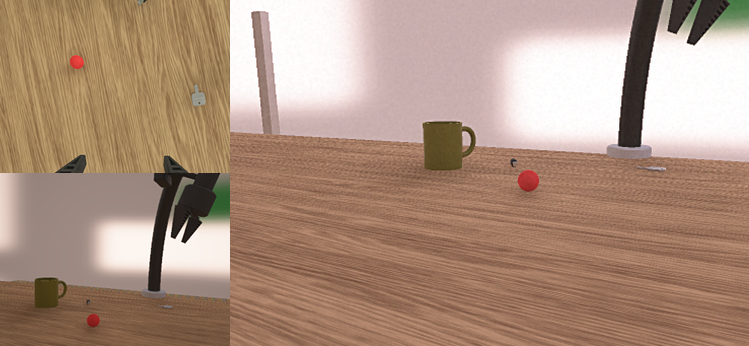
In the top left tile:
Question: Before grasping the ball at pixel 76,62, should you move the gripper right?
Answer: No

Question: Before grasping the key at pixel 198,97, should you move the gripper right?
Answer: Yes

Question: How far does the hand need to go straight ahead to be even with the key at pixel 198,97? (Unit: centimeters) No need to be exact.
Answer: Close to 20 centimeters.

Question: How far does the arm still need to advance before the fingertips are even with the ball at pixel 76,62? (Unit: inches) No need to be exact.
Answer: I'd say 9 inches.

